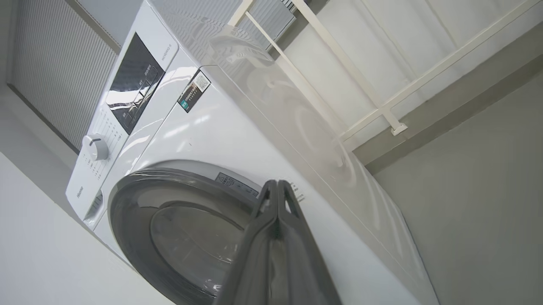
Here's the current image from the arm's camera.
Q: Find the true width of the round white dial seen at <95, 146>.
A: ~4.6 cm
Q: How much distance separates the camera from the QR code seen at <201, 82>?
A: ~30.7 cm
Q: What is the true 3D distance from the QR code seen at <201, 82> to the round white dial seen at <95, 146>?
A: ~28.1 cm
Q: please estimate depth for the round white dial seen at <95, 146>
A: ~41.0 cm
